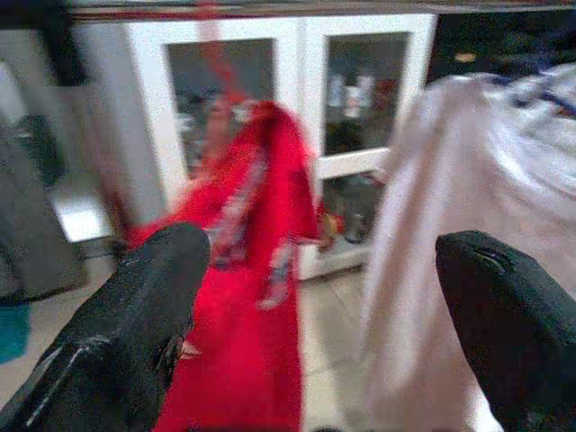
<question>What's the as-the-crow-flies distance from pixel column 526, row 256 to pixel column 157, row 361, in cm? Digits only.</question>
<answer>7.7</answer>
<question>Tell me the distance from the viewpoint to pixel column 157, row 361. Give it in cm. Digits only.</question>
<answer>6.9</answer>
<question>Tell me the distance between pixel column 455, row 272 and pixel column 141, row 266. Give it in cm. Digits only.</question>
<answer>7.2</answer>
<question>Which object has the greater depth, pixel column 427, row 25 or pixel column 141, row 266?</question>
<answer>pixel column 427, row 25</answer>
